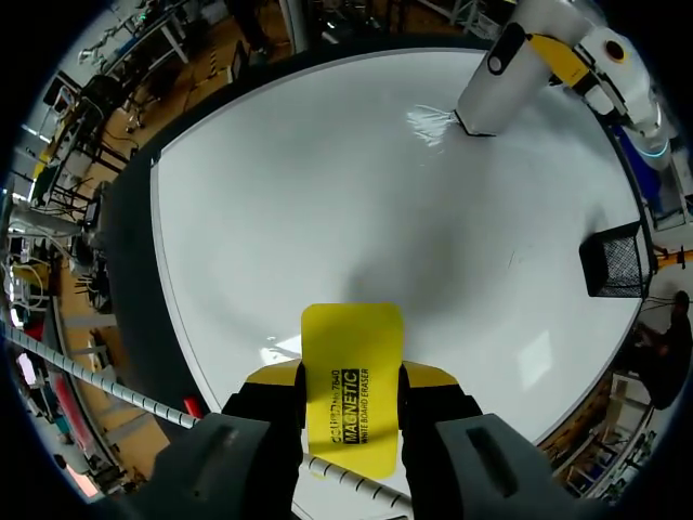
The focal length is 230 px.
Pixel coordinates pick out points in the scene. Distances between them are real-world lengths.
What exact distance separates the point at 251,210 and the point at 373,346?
6.52 inches

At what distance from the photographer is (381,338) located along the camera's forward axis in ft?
0.32

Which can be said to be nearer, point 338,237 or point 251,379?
point 251,379

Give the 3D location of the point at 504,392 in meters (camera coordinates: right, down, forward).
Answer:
(0.157, 0.132, 0.170)

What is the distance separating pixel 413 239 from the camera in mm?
188

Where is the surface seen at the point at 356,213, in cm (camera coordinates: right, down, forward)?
(0.4, -4.3, 19.1)

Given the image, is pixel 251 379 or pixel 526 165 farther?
pixel 526 165

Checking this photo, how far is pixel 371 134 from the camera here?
198mm

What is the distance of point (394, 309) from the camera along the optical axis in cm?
10.2

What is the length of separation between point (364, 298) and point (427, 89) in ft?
0.83

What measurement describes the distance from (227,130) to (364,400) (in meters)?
0.29

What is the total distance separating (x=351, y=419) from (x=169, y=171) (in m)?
0.32

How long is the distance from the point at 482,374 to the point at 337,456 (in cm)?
16.1

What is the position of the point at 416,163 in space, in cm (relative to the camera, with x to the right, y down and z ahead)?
(6.0, -9.6, 19.4)

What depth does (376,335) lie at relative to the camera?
0.10 m

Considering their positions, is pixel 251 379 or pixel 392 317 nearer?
pixel 251 379

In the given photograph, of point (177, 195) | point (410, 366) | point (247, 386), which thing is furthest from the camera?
point (177, 195)

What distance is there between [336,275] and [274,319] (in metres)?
0.07

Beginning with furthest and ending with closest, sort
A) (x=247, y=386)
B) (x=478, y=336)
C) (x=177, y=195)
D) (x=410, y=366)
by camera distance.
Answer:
(x=177, y=195), (x=478, y=336), (x=410, y=366), (x=247, y=386)

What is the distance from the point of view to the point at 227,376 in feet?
0.59

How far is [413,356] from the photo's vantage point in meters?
0.18

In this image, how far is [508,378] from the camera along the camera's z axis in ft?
0.56

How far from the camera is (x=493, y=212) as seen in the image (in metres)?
0.19
